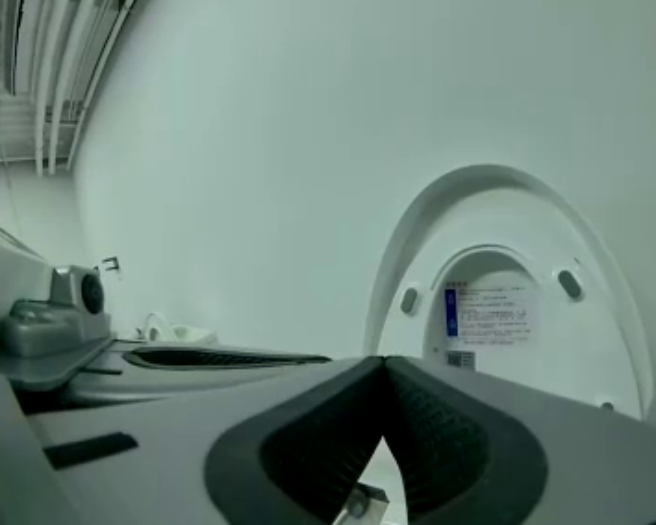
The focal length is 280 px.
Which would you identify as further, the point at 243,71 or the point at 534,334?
the point at 243,71

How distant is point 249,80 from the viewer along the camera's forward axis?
0.688 metres

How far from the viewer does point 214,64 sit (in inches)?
31.13

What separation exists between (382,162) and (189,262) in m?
0.749

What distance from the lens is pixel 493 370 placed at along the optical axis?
38.1cm

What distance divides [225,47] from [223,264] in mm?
690

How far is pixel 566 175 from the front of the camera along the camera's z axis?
0.305 metres

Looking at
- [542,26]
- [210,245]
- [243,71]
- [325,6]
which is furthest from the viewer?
[210,245]

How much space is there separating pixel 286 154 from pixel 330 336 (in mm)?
425

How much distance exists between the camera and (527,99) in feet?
1.045

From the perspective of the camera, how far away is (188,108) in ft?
2.932

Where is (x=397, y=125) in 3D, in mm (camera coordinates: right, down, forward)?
(120, -251, 459)

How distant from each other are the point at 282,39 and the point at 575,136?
710 millimetres

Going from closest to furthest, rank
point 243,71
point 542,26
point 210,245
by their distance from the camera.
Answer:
point 542,26 → point 243,71 → point 210,245

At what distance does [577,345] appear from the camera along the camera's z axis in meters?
0.300

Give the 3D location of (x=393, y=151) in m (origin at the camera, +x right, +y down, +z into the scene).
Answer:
(0.116, -0.203, 0.473)

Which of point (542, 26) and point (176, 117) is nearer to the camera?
point (542, 26)

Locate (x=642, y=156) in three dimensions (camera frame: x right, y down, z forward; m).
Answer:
(0.454, -0.145, 0.230)

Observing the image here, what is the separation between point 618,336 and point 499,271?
0.656ft

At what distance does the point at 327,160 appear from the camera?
1.845 feet

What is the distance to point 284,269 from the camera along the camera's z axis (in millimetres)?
681

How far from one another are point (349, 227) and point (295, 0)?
635 millimetres
